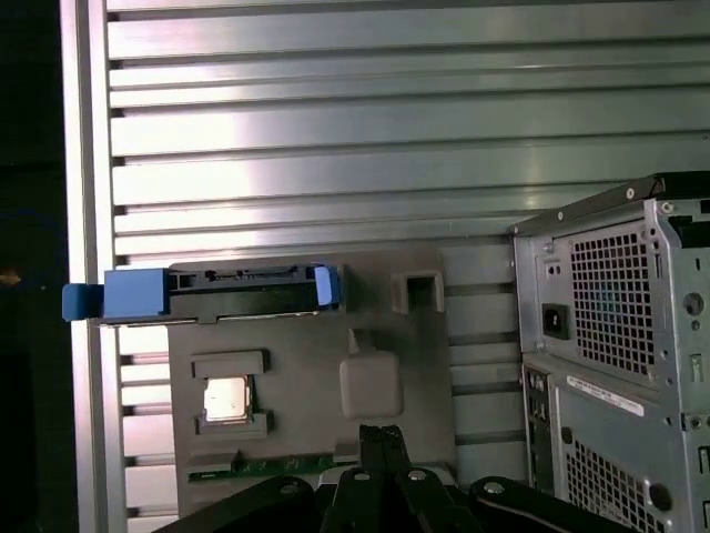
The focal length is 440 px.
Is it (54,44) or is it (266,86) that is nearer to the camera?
(266,86)

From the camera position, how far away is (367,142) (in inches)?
13.95

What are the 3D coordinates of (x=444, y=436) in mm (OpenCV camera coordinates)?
(70, 129, 341)

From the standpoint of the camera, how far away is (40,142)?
114.7 centimetres

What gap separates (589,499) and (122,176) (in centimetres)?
39.7

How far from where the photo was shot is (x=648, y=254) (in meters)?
0.194

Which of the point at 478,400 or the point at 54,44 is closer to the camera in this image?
the point at 478,400

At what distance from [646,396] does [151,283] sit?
23.3cm

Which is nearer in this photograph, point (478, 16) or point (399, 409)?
point (399, 409)

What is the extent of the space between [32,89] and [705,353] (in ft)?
4.901

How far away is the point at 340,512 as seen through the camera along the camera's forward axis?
90mm

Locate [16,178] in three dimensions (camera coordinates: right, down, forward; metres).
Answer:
(-0.893, -0.245, 1.142)

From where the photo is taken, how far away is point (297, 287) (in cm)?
19.5

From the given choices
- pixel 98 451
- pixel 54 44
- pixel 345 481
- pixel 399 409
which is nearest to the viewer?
pixel 345 481

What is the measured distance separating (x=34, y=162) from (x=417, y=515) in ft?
4.595

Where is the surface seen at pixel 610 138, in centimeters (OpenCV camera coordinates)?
(21.3, -11.1, 36.2)

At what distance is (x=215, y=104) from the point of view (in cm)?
35.3

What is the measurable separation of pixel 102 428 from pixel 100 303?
0.206m

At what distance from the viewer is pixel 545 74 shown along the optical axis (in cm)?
36.0

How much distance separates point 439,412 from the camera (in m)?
0.342

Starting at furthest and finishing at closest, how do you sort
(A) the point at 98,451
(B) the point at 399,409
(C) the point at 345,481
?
(A) the point at 98,451 > (B) the point at 399,409 > (C) the point at 345,481

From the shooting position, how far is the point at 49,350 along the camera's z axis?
112.6cm

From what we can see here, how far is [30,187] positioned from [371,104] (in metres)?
1.174
